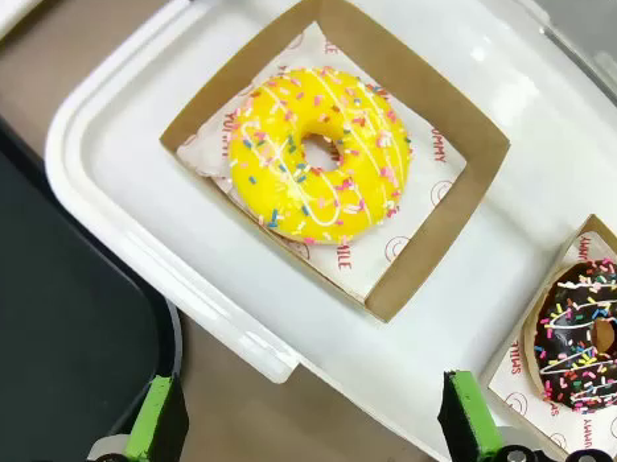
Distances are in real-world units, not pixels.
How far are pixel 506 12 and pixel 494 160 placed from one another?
13.5 centimetres

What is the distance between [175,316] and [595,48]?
32.1 cm

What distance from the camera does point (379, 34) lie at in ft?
0.822

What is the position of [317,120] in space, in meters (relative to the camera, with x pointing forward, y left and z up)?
(0.229, -0.004, 0.054)

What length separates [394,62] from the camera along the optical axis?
25.7 centimetres

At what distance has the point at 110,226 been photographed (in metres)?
0.219

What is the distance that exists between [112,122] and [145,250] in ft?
0.245

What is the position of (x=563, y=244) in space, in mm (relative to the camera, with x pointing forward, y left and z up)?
(279, -164, -9)

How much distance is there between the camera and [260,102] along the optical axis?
22.4 centimetres

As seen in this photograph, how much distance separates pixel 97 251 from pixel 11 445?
0.124 m

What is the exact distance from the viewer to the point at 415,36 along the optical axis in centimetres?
29.1

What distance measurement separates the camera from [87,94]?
226mm

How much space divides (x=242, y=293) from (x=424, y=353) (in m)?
0.104

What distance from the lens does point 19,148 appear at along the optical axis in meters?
0.234

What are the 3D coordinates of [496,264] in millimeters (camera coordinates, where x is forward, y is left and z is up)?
(269, -111, -20)

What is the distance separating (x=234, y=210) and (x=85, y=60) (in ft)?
0.452

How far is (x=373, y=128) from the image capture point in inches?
9.14

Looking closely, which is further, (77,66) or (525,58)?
(525,58)

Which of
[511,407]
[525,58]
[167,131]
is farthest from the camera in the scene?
[525,58]

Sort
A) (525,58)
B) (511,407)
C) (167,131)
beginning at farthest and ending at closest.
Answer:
(525,58) > (511,407) > (167,131)

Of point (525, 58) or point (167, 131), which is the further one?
point (525, 58)

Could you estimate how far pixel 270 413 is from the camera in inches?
9.47
